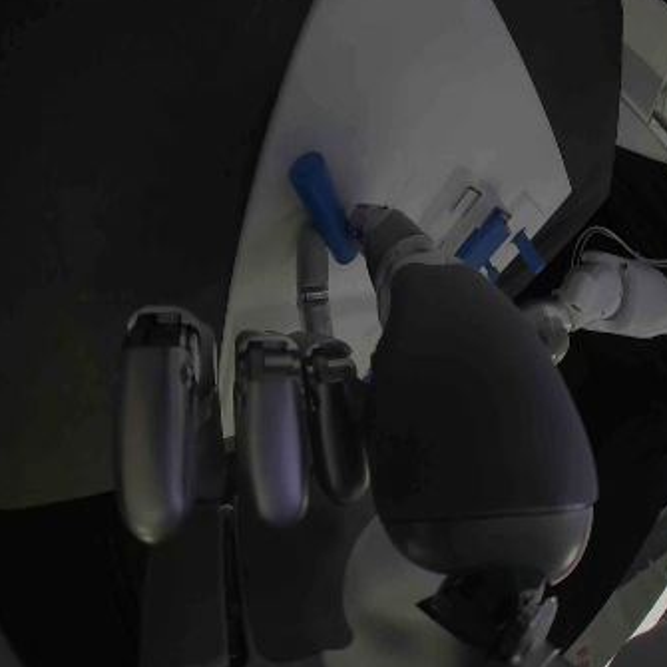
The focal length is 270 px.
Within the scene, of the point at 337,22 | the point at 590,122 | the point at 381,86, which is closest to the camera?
the point at 337,22

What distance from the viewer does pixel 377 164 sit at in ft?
0.377

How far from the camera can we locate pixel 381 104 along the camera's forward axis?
9.1 cm

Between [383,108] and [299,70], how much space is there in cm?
3.9

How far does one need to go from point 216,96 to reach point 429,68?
0.084m

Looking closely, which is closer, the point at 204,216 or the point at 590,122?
the point at 204,216

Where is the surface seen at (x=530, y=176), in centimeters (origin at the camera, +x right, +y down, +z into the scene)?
(17.4, -11.1, 17.9)

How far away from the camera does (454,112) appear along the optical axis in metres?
0.105

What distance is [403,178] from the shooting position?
128 mm

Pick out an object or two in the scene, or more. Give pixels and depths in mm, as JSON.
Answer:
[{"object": "small blue peg", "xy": [319, 198], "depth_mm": 101}]

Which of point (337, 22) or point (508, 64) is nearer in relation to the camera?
point (337, 22)

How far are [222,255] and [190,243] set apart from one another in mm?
17

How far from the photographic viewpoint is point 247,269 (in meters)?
0.133

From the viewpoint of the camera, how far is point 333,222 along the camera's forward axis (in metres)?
0.115

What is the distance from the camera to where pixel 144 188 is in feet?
0.268

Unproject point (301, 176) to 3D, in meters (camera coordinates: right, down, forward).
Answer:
(-0.013, -0.048, 0.096)

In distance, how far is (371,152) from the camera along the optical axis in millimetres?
108

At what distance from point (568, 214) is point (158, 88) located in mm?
543
